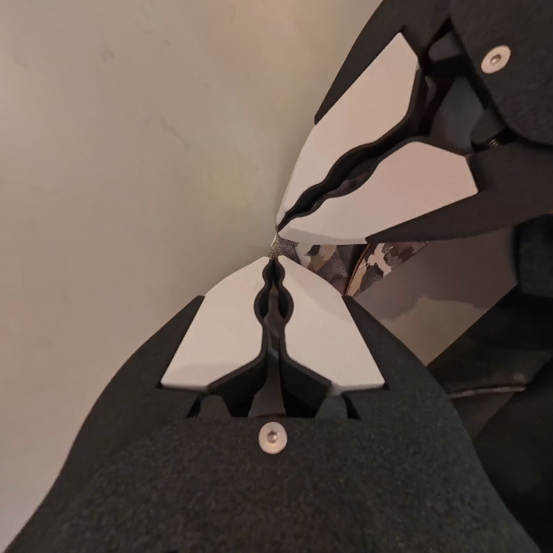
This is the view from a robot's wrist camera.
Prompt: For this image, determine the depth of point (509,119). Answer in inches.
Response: approx. 2.6 in

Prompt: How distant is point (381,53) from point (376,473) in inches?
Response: approx. 5.1 in

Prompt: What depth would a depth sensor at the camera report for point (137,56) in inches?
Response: approx. 5.5 in

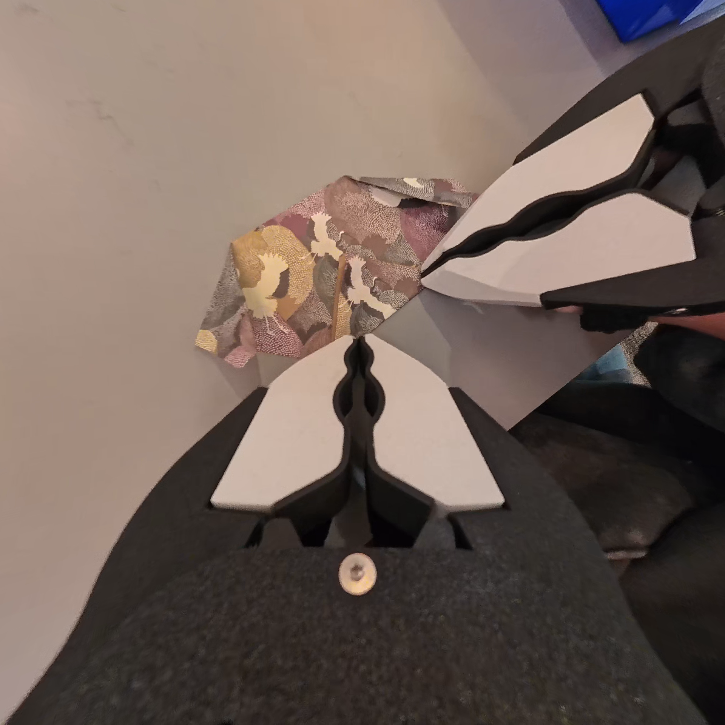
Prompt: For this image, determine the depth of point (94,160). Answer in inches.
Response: approx. 5.1 in

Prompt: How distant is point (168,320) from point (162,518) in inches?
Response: approx. 3.8 in

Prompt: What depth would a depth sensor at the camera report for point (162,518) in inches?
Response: approx. 2.4 in

